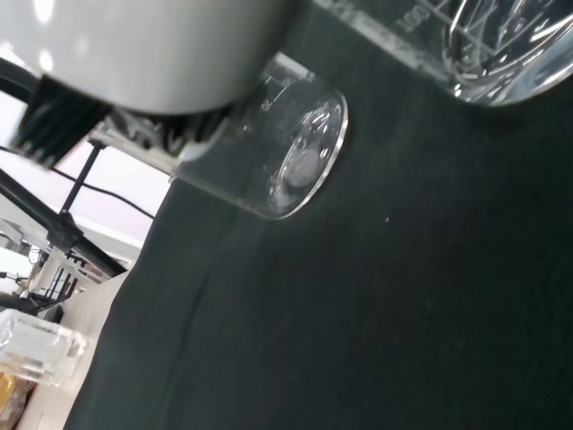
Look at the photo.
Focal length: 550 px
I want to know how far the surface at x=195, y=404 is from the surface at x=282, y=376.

Estimated: 7.1 cm.

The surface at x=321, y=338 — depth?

Its depth is about 16.5 cm.

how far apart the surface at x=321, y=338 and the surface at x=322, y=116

That's roughly 10.6 cm.

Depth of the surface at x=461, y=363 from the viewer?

About 11.3 cm from the camera.

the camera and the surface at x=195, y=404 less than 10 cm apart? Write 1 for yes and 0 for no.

0

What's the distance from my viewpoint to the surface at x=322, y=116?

I'd estimate 23.5 cm.

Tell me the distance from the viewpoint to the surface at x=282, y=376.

I'd estimate 17.6 cm.

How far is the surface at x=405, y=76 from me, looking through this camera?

19.1 cm from the camera.

